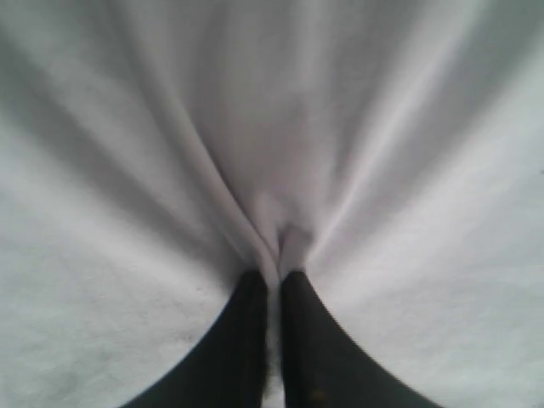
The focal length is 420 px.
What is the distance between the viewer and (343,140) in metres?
0.101

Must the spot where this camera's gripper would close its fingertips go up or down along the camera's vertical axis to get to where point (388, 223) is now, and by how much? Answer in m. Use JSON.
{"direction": "up", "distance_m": 0.024}

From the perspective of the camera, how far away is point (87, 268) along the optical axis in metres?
0.113

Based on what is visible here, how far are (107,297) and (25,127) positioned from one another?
1.94 inches

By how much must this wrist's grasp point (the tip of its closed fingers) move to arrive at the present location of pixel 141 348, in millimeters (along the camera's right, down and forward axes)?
(-39, 13, 2)

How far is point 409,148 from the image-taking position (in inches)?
4.11

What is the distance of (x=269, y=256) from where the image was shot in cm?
11.3

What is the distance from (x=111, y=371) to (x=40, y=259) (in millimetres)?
40

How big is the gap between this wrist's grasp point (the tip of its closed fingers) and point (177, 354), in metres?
0.032

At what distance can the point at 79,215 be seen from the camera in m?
0.108

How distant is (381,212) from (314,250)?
20 millimetres

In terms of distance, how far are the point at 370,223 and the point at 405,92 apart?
3.5 centimetres

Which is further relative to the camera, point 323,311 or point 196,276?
point 196,276

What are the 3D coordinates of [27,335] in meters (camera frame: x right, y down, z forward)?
(-0.068, 0.042, 0.119)

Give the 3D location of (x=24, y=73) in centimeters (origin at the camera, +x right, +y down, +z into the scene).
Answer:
(-5.5, -2.6, 9.5)

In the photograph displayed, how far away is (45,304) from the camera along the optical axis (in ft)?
0.380

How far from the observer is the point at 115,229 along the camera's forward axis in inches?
4.32

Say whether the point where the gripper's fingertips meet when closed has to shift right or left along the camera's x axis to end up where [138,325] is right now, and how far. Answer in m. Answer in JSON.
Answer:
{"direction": "left", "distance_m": 0.039}

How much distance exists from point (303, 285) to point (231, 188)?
0.031 meters

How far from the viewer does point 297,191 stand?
106 mm

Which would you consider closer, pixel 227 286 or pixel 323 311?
pixel 323 311

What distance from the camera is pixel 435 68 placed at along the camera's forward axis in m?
0.098

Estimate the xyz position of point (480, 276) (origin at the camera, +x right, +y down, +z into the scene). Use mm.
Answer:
(57, 24, 115)
